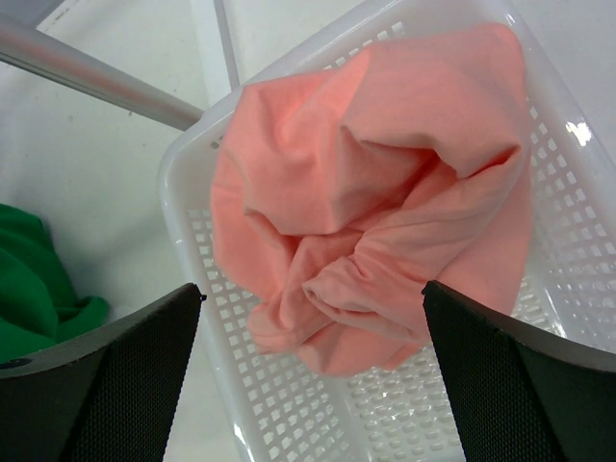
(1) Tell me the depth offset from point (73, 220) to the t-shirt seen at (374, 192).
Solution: approx. -270 mm
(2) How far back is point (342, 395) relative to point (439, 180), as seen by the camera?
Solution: approx. 128 mm
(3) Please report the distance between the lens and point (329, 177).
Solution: approx. 211 mm
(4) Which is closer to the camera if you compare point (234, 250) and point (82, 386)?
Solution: point (82, 386)
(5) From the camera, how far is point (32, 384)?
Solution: approx. 62 mm
